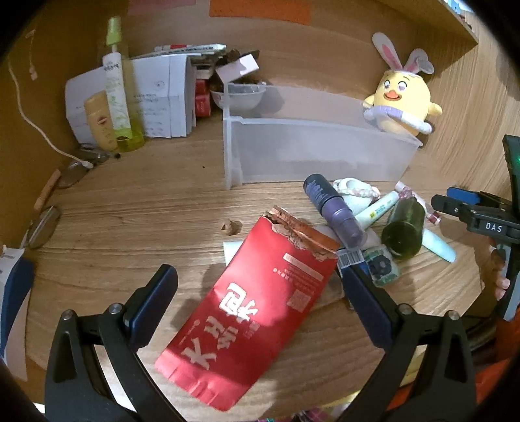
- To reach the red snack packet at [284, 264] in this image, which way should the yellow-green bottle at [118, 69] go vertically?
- down
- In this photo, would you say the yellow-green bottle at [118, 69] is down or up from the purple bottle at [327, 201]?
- up
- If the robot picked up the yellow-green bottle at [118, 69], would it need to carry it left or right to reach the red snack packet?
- right
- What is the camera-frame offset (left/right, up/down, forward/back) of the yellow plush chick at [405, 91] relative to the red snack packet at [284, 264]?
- right by 302mm; up by 287mm; forward by 180mm
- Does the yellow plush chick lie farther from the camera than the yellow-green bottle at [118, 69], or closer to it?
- farther
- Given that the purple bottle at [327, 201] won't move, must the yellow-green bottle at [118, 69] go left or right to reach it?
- right
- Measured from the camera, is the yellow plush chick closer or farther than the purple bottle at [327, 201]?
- farther
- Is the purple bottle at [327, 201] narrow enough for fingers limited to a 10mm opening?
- no
